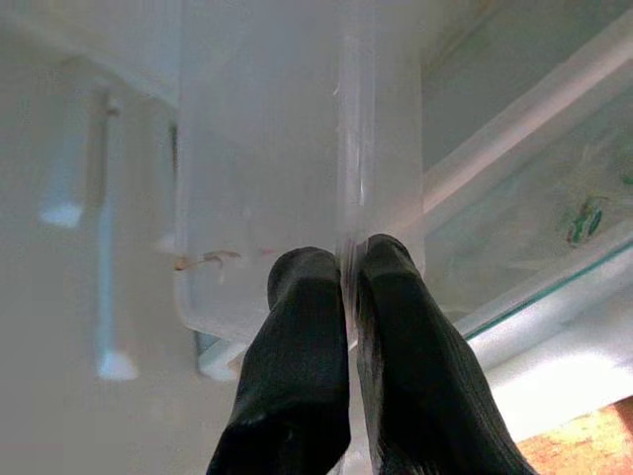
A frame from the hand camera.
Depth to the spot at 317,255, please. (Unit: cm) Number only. 9
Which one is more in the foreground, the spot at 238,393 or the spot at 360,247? spot at 238,393
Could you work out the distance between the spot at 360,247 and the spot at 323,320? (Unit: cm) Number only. 3
